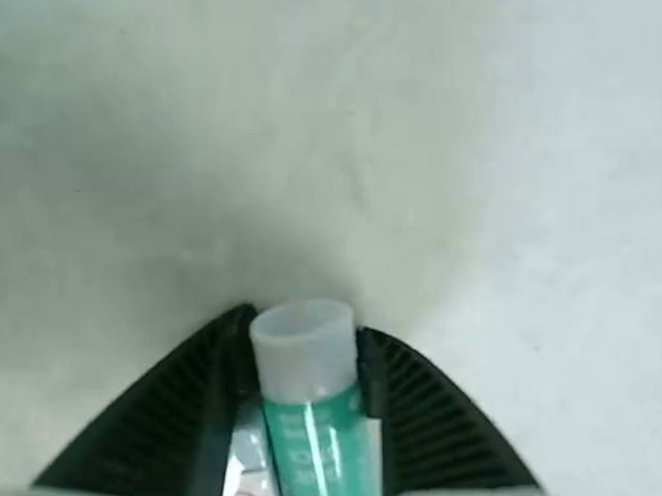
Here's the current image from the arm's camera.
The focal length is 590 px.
Query: gripper aperture needed for the pale translucent cap (metres)?
Result: 0.020m
